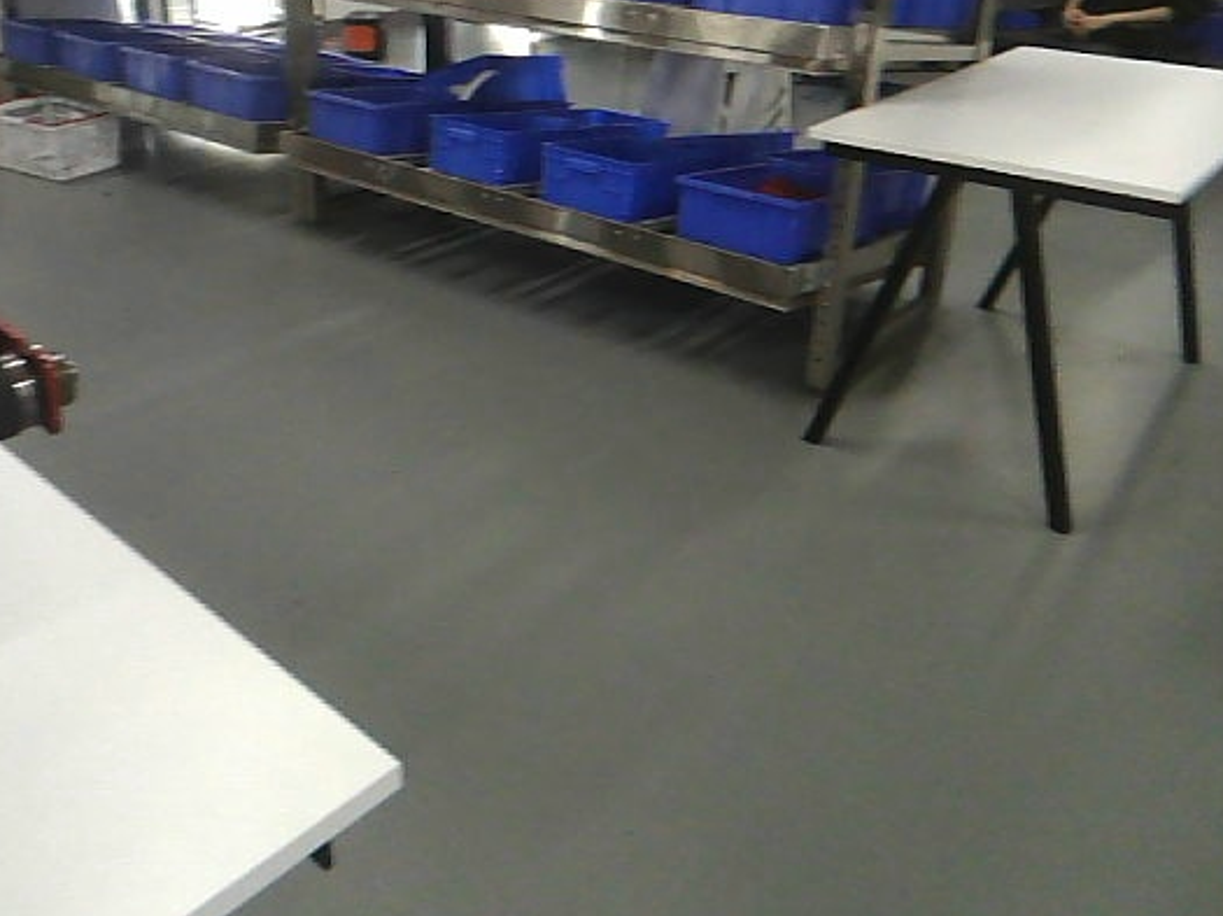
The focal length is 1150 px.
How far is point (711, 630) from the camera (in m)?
2.04
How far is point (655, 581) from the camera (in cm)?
217.1
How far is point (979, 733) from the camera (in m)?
1.80
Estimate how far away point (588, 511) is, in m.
2.44
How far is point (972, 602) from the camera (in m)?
2.19
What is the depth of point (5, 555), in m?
0.99
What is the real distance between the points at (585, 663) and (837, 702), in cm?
42.2
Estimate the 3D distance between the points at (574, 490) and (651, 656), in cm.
54.5
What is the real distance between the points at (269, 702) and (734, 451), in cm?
186.7
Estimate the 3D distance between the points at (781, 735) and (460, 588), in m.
0.63
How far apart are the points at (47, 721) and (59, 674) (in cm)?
5.2
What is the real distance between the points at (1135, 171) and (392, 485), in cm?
154.8
